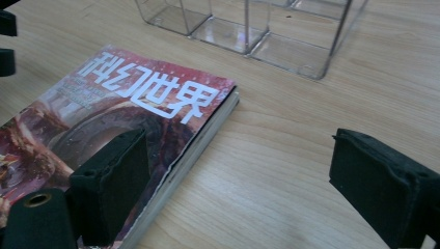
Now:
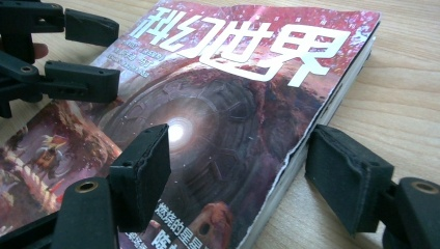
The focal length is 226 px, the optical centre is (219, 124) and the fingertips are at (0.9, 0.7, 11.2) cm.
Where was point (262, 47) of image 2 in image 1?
[171, 94]
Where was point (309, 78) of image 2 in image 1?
[192, 119]
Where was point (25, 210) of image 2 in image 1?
out of view
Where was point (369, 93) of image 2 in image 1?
[233, 127]
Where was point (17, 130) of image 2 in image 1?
out of view
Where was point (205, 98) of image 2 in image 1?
[131, 127]
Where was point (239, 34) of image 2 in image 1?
[159, 83]
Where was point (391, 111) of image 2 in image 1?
[242, 138]
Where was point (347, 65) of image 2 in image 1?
[211, 113]
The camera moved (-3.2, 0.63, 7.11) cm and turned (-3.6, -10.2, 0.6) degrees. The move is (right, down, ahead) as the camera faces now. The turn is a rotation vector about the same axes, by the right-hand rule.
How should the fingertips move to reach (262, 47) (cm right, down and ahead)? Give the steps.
Match in image 1: (171, 94)
Lens distortion: small
Without the rotation = (171, 94) rotated by (3.6, 10.2, -0.6) degrees = (211, 80)
Shift in x = 211 - 262 = -51 px
Pixels from centre = 211 - 219 = -8 px
Depth = (focal length * move right - pixels from centre * move ahead) / shift = (226 * (-3.2) - (-8) * 7.11) / (-51) = (-723.2 - (-56.88)) / (-51) = -666.32 / (-51) = 13.1 cm
Right of the camera = (x - centre x) * depth / focal length = (262 - 219) * 13.1 / 226 = 2.5 cm
Down from the camera = (y - centre y) * depth / focal length = (47 - 124) * 13.1 / 226 = -4.5 cm
From the fingertips = (right, down, depth) - fingertips = (2.5, -4.5, 13.1) - (0.9, 0.7, 11.2) = (1.6, -5.2, 1.9) cm
Between the fingers? no
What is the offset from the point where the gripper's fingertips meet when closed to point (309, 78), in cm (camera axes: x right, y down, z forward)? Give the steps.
Match in image 1: (192, 119)
Lens distortion: small
Without the rotation = (192, 119) rotated by (3.6, 10.2, -0.6) degrees = (232, 105)
Shift in x = 232 - 309 = -77 px
Pixels from centre = 232 - 219 = 13 px
Depth = (focal length * move right - pixels from centre * move ahead) / shift = (226 * (-3.2) - 13 * 7.11) / (-77) = (-723.2 - 92.43) / (-77) = -815.63 / (-77) = 10.6 cm
Right of the camera = (x - centre x) * depth / focal length = (309 - 219) * 10.6 / 226 = 4.2 cm
Down from the camera = (y - centre y) * depth / focal length = (78 - 124) * 10.6 / 226 = -2.2 cm
From the fingertips = (right, down, depth) - fingertips = (4.2, -2.2, 10.6) - (0.9, 0.7, 11.2) = (3.3, -2.9, -0.6) cm
Between the fingers? no
